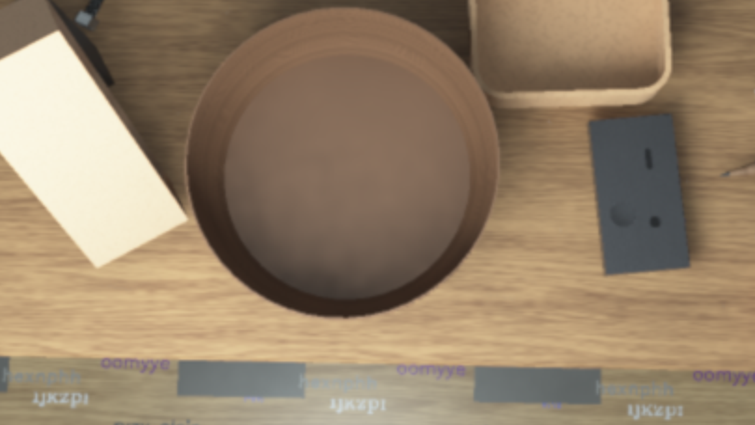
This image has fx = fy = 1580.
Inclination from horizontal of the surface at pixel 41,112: 65 degrees
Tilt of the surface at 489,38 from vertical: 90 degrees
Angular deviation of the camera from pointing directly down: 6 degrees
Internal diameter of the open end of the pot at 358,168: 20.3 centimetres
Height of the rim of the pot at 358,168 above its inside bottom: 7.4 centimetres
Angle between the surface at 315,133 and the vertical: 90 degrees
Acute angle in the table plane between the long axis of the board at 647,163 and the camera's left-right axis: 85 degrees
